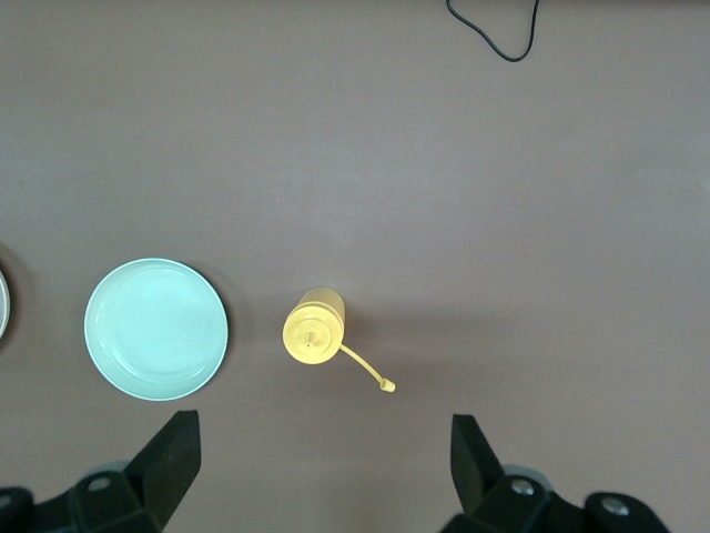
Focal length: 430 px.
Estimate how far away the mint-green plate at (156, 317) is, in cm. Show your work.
Actual size ≈ 19.5 cm
Edges: (84, 329), (226, 329)
Size in the image = 226 - 84 = 142 px
Distance = focal length × actual size / size in the image = 430 × 19.5 / 142 = 59.0 cm
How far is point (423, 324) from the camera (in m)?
0.602
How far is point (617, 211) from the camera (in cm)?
58.7
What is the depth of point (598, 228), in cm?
58.9
